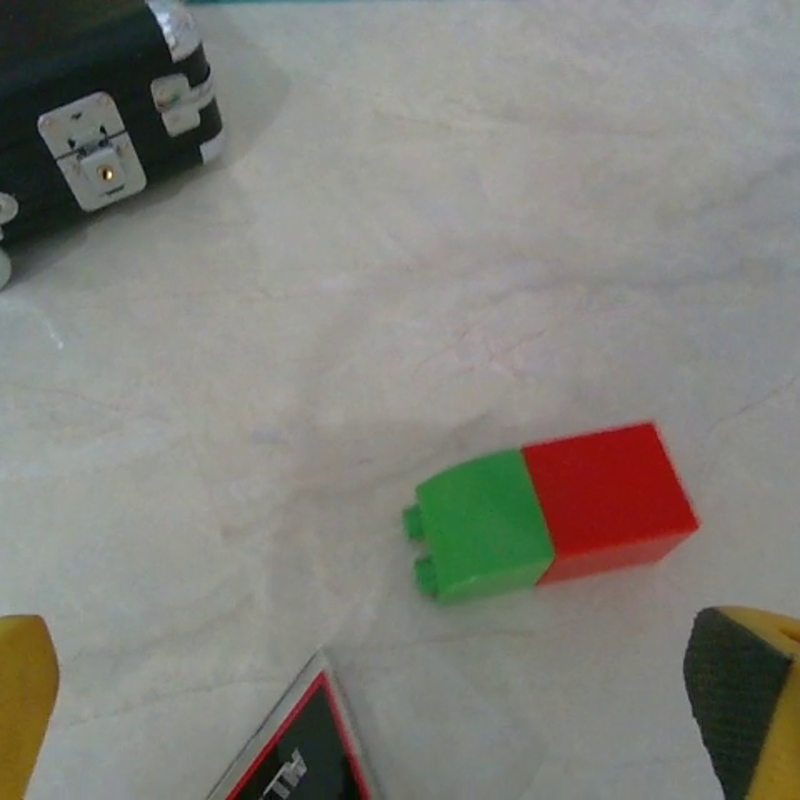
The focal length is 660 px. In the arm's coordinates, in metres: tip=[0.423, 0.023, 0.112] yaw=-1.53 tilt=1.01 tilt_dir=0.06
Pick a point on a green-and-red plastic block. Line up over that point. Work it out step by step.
Green-and-red plastic block: at (560, 509)
Spot straight below the gripper: (381, 721)
Offset right in the picture: about 0.048 m
Offset up in the picture: about 0.046 m
Picture right, in the arm's axes = (cos(yaw), sin(yaw)) = (cos(-1.53), sin(-1.53)) = (0.041, -0.999)
Picture up, in the arm's axes = (-sin(yaw), cos(yaw)) = (0.999, 0.041)
Move = offset right * picture right + offset up * picture up = 0.048 * (0.041, -0.999) + 0.046 * (0.999, 0.041) = (0.048, -0.046) m
Target = tip + move = (0.423, 0.023) + (0.048, -0.046) = (0.471, -0.023) m
Distance to move = sqrt(0.048^2 + (-0.046)^2) = 0.066 m
Lined up already (within 0.02 m)? 0.066 >= 0.02, so no
